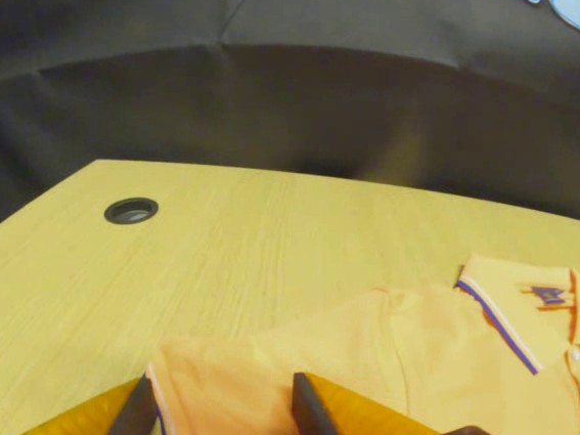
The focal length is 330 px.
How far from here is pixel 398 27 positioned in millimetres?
320

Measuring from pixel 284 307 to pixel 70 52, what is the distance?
495mm

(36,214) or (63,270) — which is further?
(36,214)

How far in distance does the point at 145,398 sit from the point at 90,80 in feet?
1.54

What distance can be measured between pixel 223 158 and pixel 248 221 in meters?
0.17

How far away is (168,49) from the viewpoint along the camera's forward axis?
35.4 centimetres

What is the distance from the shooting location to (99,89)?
1.250 feet

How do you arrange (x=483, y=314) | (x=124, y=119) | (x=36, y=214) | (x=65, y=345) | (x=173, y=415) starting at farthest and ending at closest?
(x=124, y=119), (x=36, y=214), (x=483, y=314), (x=65, y=345), (x=173, y=415)

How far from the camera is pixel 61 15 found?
0.32m

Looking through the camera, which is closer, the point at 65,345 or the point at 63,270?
the point at 65,345

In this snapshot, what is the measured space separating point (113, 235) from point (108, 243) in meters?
0.01

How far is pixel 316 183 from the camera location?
39.0cm

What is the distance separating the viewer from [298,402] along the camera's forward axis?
0.13 meters

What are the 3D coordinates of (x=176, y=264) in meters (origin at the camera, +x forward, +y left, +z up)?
(0.230, 0.084, -0.040)

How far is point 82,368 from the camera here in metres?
0.13

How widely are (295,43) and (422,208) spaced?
0.860ft

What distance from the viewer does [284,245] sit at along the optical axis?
0.27m

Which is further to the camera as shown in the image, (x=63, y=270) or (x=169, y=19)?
(x=169, y=19)

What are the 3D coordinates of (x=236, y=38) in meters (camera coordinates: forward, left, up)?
(0.345, 0.052, 0.251)

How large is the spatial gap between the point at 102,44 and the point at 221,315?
17.35 inches

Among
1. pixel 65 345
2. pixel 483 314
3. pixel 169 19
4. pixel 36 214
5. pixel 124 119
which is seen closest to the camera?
pixel 65 345

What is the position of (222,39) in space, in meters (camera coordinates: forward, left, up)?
(0.346, 0.070, 0.253)

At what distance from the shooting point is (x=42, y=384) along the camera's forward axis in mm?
112
